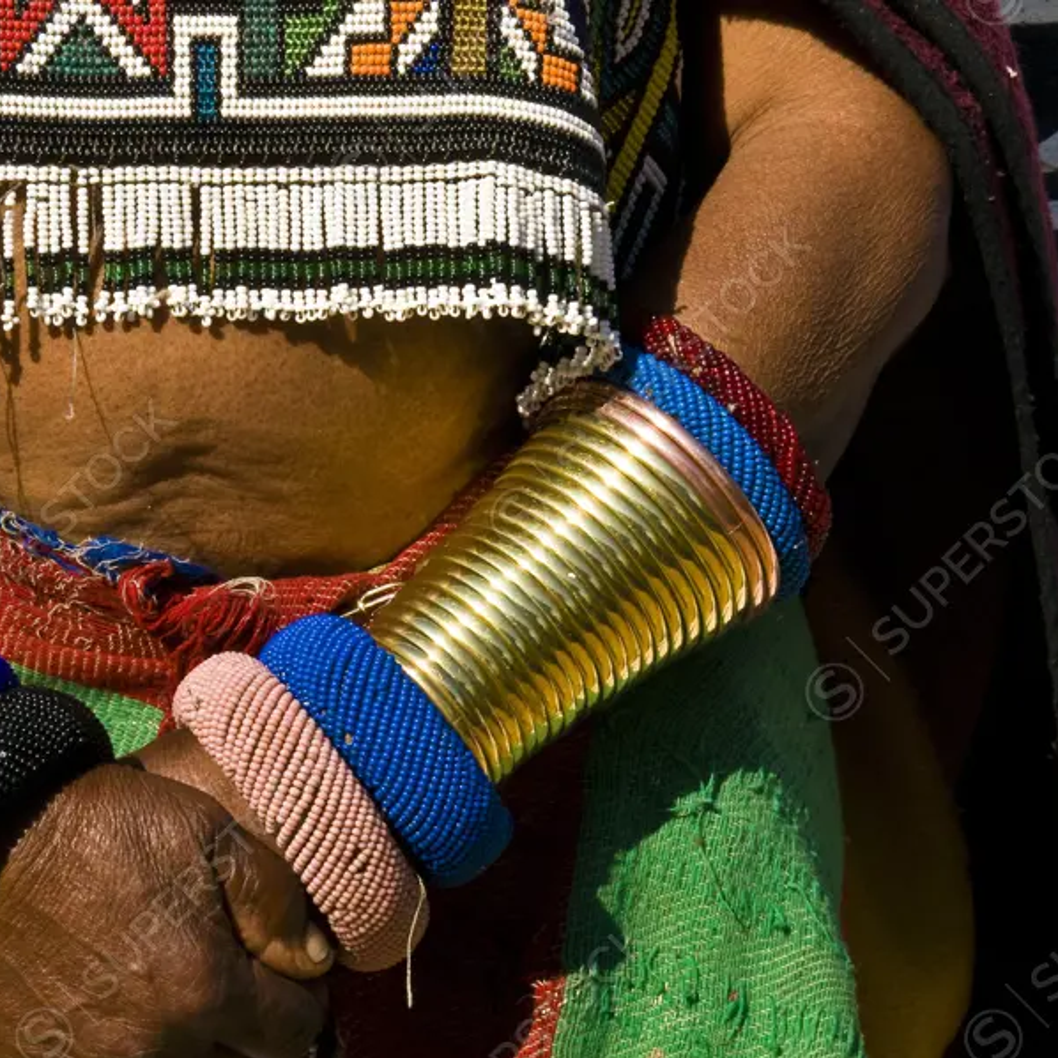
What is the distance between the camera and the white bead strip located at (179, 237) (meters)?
0.852 m.
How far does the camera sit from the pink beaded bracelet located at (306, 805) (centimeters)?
80.9 cm.
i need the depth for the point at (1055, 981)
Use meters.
1.113 m.
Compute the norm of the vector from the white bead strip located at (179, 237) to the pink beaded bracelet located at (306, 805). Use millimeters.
187 mm.
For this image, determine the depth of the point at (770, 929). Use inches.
35.5 in.
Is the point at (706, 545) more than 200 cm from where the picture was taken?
No.
